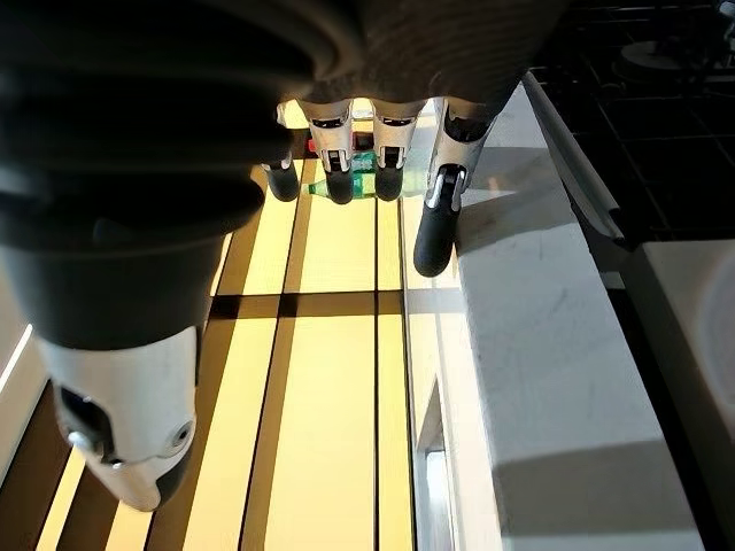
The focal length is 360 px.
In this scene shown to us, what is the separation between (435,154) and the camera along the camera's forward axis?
0.10 m

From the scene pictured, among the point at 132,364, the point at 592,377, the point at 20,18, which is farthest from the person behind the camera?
the point at 592,377

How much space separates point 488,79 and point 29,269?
0.08m

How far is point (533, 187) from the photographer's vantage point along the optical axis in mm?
114

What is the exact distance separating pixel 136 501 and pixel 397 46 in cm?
10.6

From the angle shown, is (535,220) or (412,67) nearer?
(412,67)

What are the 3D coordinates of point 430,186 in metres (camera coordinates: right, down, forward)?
(0.023, -0.030, 0.105)

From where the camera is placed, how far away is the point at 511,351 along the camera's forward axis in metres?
0.09

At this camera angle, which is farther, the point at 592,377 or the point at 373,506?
the point at 373,506

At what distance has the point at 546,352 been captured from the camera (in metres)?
0.09

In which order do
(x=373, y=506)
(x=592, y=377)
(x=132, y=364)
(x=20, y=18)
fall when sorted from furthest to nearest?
(x=373, y=506) → (x=592, y=377) → (x=132, y=364) → (x=20, y=18)

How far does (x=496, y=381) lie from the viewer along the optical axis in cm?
8.8

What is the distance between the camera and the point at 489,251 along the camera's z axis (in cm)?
10.2

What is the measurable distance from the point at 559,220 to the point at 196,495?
80.1 centimetres

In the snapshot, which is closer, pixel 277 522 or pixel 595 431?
pixel 595 431

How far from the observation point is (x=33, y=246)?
48mm

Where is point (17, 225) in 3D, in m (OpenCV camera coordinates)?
(-0.043, -0.009, 0.047)

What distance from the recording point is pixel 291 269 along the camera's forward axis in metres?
0.91

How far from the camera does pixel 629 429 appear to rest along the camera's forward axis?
8.1 centimetres

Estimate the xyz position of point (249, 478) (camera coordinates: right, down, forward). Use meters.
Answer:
(-0.192, 0.354, 0.697)

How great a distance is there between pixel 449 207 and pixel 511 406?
0.06 m

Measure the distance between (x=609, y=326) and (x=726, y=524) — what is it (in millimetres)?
69

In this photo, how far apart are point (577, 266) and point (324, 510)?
2.272 ft
